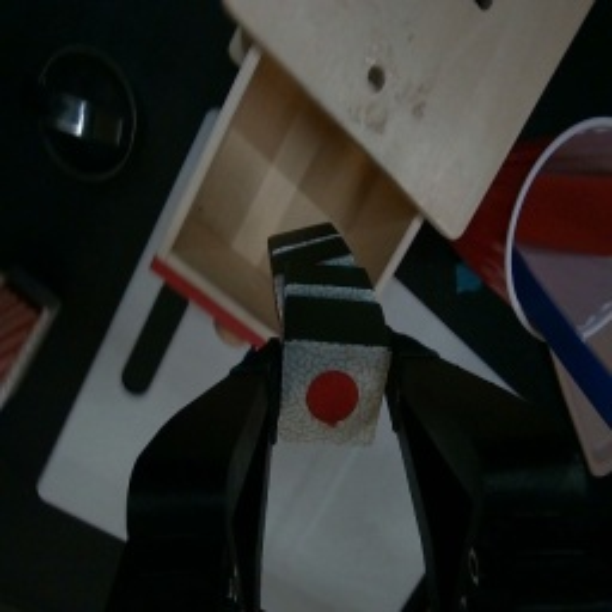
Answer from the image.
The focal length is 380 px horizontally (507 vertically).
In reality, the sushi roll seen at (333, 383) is 3 cm wide.
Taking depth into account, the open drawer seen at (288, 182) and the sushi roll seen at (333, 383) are 20 cm apart.
